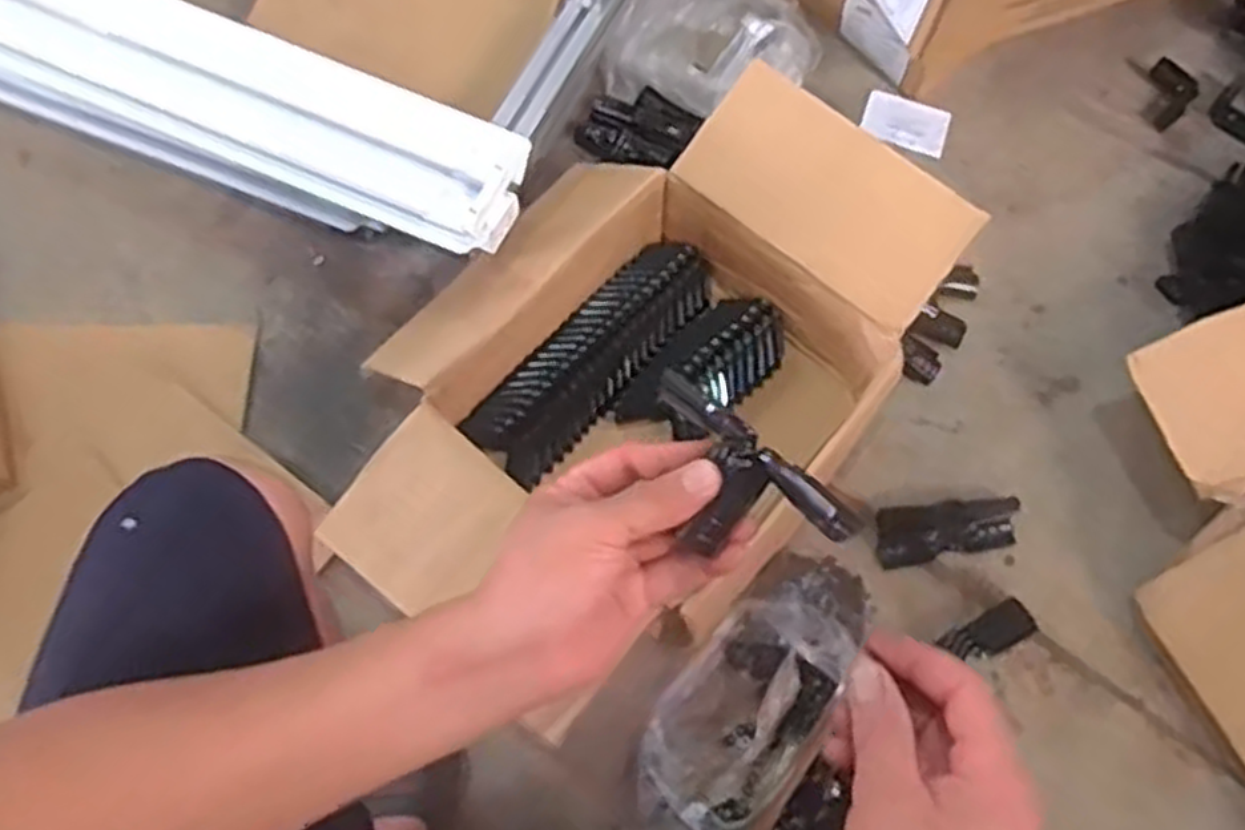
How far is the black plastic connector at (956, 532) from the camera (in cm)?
91.1
